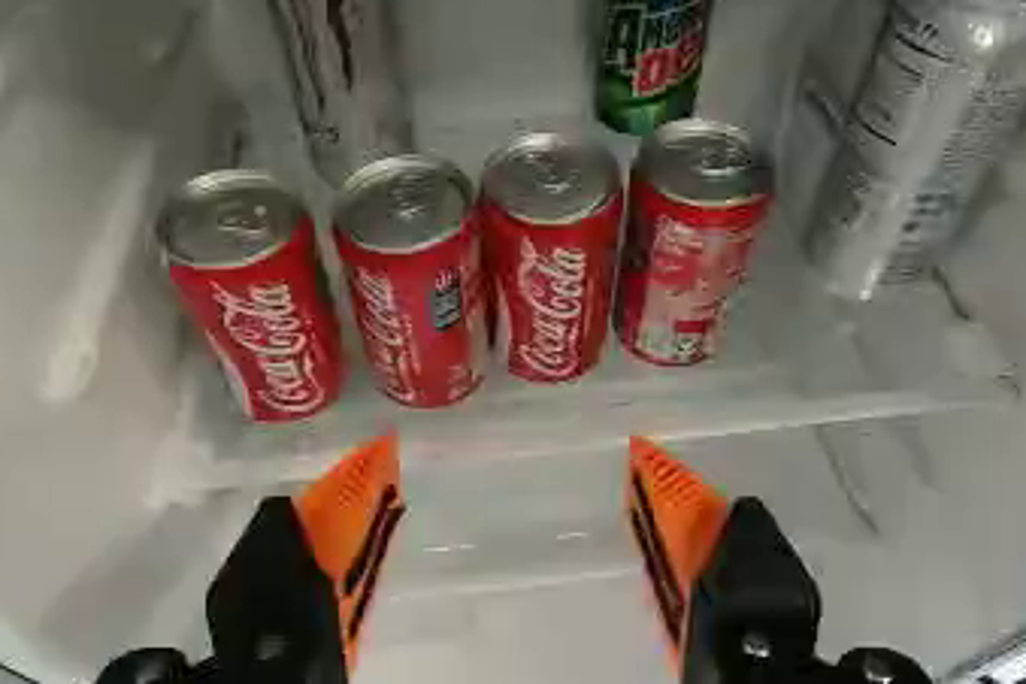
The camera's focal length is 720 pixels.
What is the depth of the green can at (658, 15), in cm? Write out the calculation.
Real size: about 6.6 cm
Endpoints: (593, 10), (710, 19)
Size in pixels = sqrt((710 - 593)^2 + (19 - 10)^2) = 117 px
Distance from the camera = focal length * real size / size in pixels = 720 * 6.6 / 117 = 40.6 cm
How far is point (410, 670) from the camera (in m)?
0.62
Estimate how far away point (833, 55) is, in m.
0.45
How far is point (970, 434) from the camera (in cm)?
37.5
